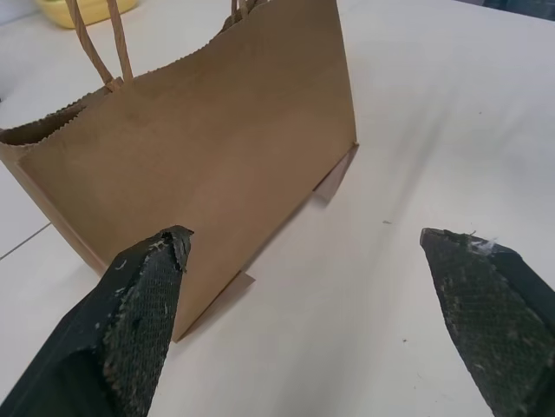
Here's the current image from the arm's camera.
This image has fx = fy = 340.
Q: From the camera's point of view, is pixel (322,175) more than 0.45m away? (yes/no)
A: No.
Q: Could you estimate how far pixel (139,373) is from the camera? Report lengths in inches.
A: It's roughly 2.6in from the lens.
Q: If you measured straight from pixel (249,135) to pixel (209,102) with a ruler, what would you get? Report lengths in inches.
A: 1.4in
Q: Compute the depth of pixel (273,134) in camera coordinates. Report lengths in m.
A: Looks like 0.222m.
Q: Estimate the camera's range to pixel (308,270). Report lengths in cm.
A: I'd estimate 24.5cm.
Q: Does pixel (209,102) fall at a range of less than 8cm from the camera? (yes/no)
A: No.
